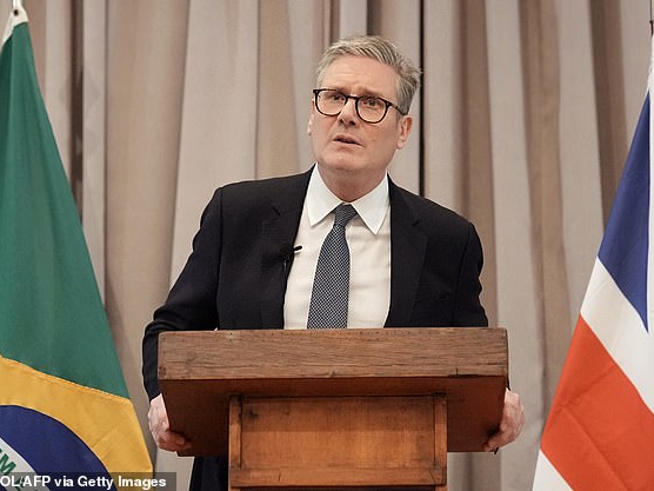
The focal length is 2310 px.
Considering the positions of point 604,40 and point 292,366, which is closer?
point 292,366

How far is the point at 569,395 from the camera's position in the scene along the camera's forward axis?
5.92 meters

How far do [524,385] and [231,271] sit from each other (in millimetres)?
2199

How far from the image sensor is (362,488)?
371 cm

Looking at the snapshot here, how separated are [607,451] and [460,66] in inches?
82.7

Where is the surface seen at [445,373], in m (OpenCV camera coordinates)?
(0.18, 0.20, 3.59)

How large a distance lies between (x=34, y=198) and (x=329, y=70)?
1.33 m

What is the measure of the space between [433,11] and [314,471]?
4.02 metres

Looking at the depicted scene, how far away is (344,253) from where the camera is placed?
16.7 ft

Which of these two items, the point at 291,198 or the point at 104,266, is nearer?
the point at 291,198

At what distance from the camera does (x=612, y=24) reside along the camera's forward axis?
301 inches

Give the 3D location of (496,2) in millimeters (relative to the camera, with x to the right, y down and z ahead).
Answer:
(557, -794, 7581)

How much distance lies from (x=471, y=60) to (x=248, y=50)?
2.47 ft

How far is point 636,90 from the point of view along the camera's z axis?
751 centimetres

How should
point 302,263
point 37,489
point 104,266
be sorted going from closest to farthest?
point 302,263 → point 37,489 → point 104,266

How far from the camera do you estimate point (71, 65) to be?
24.1 ft

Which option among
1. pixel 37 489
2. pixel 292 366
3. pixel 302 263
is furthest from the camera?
pixel 37 489

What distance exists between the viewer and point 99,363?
633cm

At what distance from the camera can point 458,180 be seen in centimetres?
742

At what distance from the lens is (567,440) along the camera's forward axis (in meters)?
5.87

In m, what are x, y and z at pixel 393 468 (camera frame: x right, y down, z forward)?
(0.11, 0.36, 3.70)

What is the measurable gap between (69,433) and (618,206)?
159 centimetres

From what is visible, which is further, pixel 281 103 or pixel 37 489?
pixel 281 103
